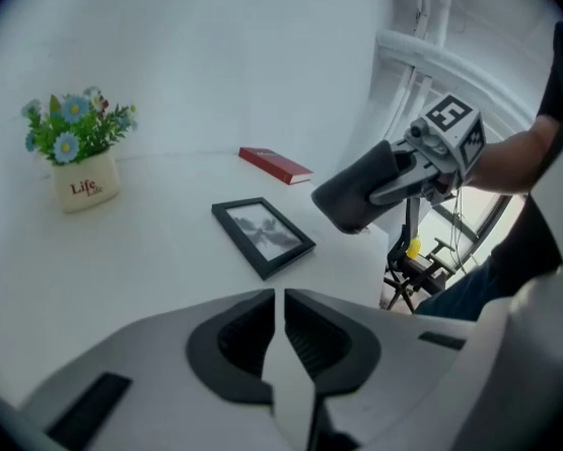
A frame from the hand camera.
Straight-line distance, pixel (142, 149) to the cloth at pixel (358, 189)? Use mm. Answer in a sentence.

The straight-line distance between pixel (142, 149) and the cloth at pixel (358, 189) is 518 mm.

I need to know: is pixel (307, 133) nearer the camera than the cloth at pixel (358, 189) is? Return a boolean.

False

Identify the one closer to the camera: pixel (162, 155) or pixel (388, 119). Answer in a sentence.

Comparing how far pixel (162, 155) and pixel (388, 119) are from the camera, the nearer is pixel (162, 155).

